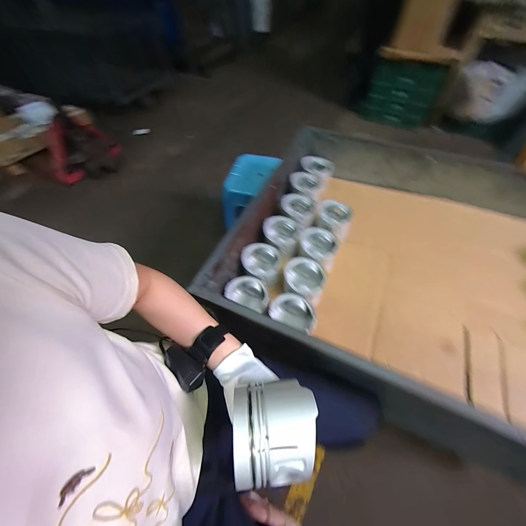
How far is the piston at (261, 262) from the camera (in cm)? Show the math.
Edges: (267, 243), (267, 287)
Physical size ≈ 12.2 cm
Size in the image = 287 − 243 = 44 px
Focal length ≈ 230 px
Depth = focal length × physical size ÷ size in the image = 230 × 12.2 ÷ 44 = 63.8 cm
